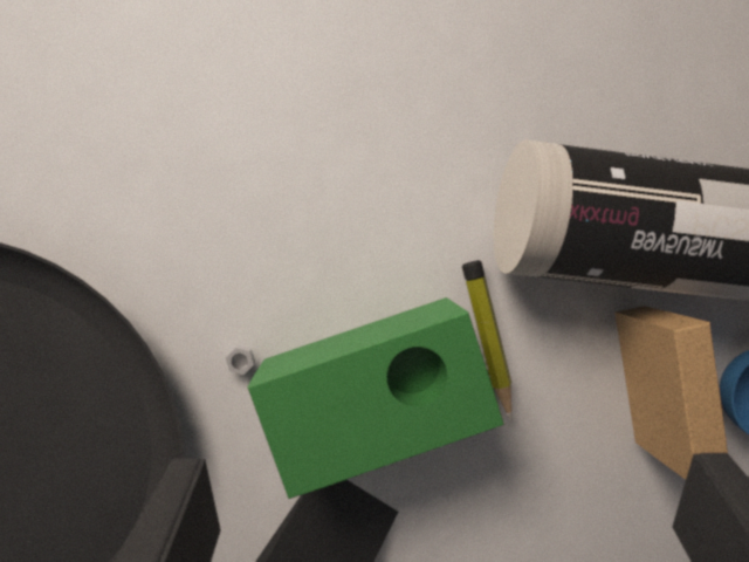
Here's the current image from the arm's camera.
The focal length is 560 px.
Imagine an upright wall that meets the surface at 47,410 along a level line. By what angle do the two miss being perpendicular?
0 deg
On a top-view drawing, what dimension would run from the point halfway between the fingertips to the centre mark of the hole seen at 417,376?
0.017 metres
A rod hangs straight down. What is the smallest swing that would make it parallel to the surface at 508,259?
0 deg
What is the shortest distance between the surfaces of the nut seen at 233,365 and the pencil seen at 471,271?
0.118 metres
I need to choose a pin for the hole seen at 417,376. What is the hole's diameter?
0.027 metres
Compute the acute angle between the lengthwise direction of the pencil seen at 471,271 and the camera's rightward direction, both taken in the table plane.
75 deg
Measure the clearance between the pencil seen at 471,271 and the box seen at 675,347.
0.063 metres
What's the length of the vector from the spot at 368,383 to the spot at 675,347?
0.139 metres
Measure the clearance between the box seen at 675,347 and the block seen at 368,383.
0.082 metres
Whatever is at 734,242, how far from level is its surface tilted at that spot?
11 deg
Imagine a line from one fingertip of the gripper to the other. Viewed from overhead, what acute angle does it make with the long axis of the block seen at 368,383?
17 deg
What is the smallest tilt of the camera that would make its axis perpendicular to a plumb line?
84 deg
